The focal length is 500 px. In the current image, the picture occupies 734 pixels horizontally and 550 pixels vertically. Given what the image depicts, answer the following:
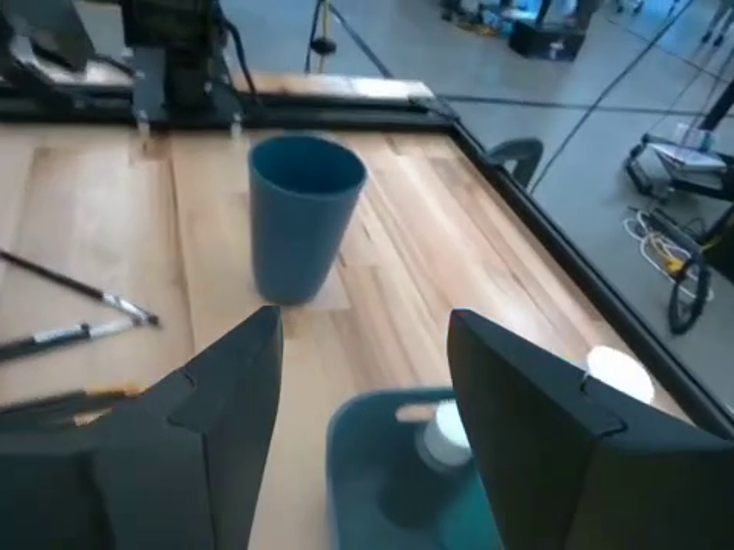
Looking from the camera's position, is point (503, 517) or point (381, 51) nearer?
point (503, 517)

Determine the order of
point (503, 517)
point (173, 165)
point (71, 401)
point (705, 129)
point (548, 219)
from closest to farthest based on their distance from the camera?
point (503, 517)
point (71, 401)
point (173, 165)
point (548, 219)
point (705, 129)

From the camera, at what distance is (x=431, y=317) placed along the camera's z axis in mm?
448

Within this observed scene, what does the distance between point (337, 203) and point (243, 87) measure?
0.44 meters

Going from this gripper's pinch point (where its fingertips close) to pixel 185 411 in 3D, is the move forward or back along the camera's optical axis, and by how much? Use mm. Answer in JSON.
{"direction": "back", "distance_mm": 50}

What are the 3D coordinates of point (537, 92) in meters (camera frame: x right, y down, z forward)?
(1.173, -1.265, 3.516)

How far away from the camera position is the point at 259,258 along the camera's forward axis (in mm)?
384

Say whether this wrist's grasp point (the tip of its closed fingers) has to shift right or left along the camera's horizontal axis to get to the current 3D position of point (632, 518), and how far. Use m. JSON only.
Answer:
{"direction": "right", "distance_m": 0.027}

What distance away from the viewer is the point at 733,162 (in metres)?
2.76

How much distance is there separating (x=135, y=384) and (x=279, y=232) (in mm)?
145

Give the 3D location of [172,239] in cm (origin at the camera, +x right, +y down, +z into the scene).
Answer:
(-17.9, -3.3, 44.1)

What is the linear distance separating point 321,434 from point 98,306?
0.655 ft

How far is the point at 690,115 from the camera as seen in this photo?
360.9cm

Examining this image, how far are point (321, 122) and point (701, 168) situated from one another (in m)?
2.73

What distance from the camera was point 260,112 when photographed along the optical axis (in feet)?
2.02

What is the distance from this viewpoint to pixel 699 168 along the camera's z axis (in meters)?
2.68

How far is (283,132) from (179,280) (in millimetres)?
295

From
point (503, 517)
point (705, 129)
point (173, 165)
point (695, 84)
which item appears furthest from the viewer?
point (695, 84)

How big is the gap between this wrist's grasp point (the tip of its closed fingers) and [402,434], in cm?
21.0

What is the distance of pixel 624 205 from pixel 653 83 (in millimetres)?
2052

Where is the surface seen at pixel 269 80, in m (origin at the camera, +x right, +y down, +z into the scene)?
(-0.143, -0.287, 0.717)

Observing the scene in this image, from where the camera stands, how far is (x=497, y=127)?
297.2cm

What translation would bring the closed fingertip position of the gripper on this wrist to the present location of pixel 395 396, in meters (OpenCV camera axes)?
(0.014, 0.050, 0.173)

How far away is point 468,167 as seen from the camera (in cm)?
67.1

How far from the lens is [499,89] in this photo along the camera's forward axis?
11.217 feet

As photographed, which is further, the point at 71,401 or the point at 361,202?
the point at 361,202

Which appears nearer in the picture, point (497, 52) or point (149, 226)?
point (149, 226)
